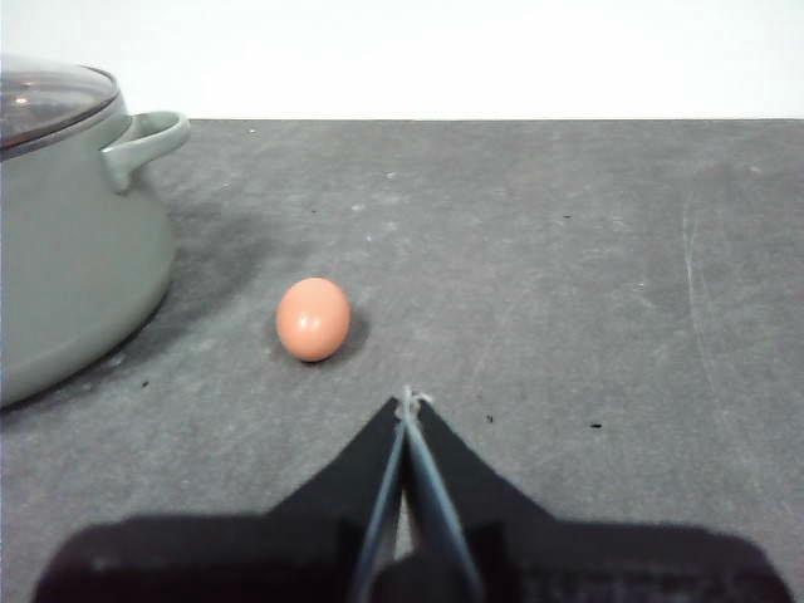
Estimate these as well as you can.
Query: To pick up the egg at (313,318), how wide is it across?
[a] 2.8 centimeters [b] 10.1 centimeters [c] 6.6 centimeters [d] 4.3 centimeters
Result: [d] 4.3 centimeters
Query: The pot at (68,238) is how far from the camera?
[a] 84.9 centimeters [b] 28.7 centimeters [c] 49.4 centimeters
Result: [b] 28.7 centimeters
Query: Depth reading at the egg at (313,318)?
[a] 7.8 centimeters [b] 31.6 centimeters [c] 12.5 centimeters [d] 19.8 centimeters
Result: [b] 31.6 centimeters
